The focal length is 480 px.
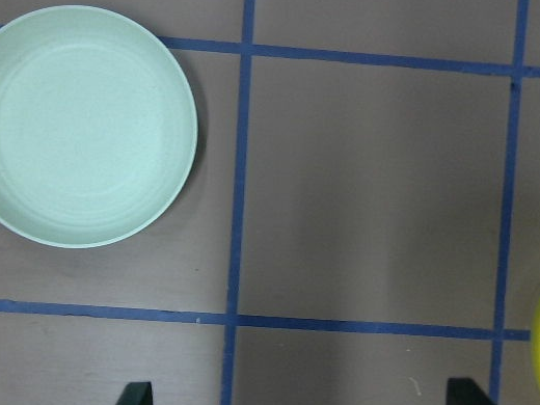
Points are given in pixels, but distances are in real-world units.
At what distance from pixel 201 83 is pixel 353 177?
0.158 metres

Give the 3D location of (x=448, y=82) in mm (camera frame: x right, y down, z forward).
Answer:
(160, -108, 438)

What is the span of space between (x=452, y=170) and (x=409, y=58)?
0.353 ft

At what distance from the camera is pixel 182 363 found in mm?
422

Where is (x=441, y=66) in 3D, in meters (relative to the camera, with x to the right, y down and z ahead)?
(0.154, -0.122, 0.438)

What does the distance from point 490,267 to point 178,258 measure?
0.282 meters

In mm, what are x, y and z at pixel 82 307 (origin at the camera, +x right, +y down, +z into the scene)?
(-165, 93, 418)

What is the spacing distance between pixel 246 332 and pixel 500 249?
0.792 ft

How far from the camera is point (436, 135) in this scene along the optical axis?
43.7 centimetres

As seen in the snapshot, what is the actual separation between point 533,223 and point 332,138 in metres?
0.199

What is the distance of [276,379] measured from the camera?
42.7 cm

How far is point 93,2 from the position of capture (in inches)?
16.60

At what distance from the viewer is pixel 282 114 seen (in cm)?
42.9

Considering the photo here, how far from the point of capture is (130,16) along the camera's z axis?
1.389 ft

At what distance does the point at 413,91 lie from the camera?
43.6 centimetres

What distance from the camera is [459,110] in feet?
1.438

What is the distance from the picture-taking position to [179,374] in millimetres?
422

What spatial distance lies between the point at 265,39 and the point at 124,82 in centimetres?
12.9
